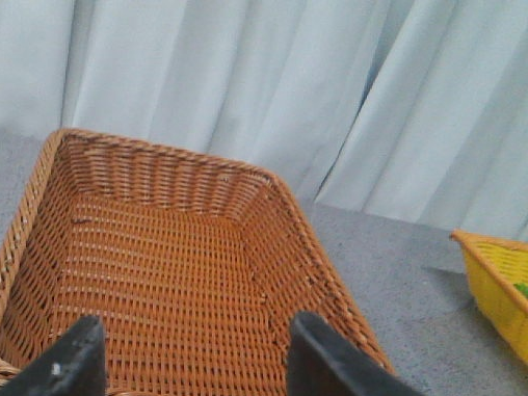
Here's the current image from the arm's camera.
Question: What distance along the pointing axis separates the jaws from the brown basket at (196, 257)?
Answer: 32.7 cm.

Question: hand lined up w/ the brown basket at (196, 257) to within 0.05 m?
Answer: No.

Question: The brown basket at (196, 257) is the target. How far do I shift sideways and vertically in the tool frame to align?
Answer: Right 0.6 cm, down 11.4 cm.

